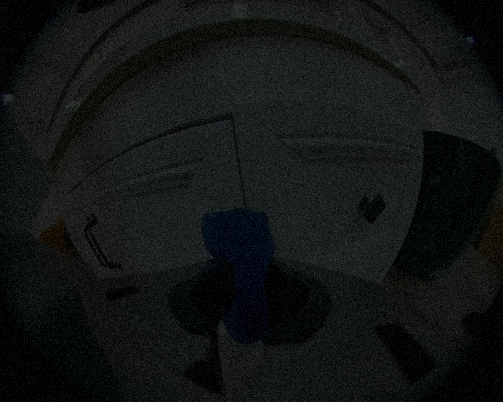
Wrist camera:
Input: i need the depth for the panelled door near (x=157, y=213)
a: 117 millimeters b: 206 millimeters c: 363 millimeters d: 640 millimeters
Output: a: 117 millimeters
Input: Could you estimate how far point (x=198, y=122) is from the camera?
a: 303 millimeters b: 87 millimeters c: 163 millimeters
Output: b: 87 millimeters
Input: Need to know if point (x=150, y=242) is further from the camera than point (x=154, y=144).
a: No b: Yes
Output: b: Yes
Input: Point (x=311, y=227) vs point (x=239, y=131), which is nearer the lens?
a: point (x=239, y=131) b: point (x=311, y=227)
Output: a: point (x=239, y=131)
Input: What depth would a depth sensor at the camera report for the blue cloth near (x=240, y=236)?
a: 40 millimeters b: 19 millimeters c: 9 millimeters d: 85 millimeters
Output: d: 85 millimeters
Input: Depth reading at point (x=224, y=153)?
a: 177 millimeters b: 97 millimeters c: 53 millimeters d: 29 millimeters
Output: b: 97 millimeters
